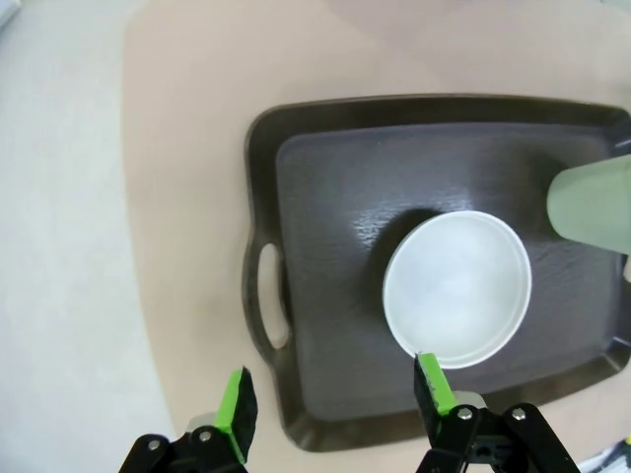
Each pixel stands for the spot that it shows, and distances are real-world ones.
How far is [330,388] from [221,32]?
0.322 m

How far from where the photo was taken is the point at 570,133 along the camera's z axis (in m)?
0.292

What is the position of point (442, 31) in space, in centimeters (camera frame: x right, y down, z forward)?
(12.2, -19.7, 27.4)

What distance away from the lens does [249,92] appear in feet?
0.869

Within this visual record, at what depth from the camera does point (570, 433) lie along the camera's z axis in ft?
1.188

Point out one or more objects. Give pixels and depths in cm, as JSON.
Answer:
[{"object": "white bowl", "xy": [457, 287], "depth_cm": 28.3}]

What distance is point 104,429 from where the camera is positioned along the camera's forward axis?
1.048 ft

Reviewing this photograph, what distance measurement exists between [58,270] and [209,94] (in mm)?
221

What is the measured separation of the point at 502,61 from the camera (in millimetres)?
282

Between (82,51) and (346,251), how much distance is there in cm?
30.9

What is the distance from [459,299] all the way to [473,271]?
0.086ft

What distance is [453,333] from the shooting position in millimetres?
285

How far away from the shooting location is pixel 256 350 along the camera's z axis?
292 millimetres

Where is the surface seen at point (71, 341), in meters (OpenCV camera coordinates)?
(-0.243, 0.099, 0.300)

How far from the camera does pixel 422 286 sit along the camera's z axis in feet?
0.926
